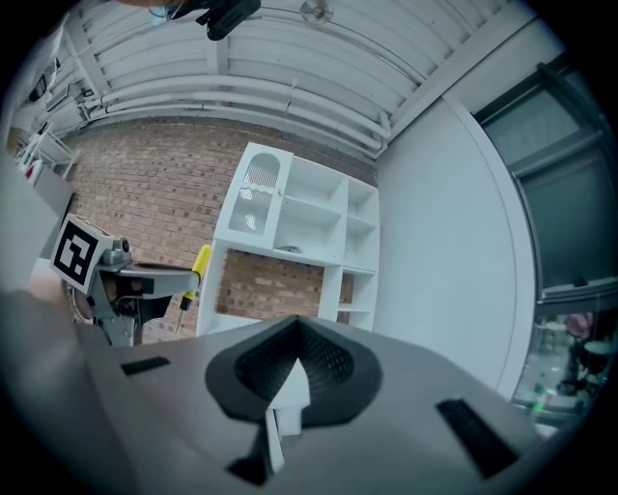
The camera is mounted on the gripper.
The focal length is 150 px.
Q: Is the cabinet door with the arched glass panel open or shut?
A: It is shut.
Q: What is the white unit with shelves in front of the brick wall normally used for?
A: It is normally used for storing and displaying household items.
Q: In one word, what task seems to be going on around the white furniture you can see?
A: Assembly
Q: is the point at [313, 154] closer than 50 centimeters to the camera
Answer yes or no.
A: No
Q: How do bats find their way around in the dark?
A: Many bats make high-pitched calls and listen for the echoes.
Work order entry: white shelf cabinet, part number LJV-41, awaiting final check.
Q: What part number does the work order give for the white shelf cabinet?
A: LJV-41
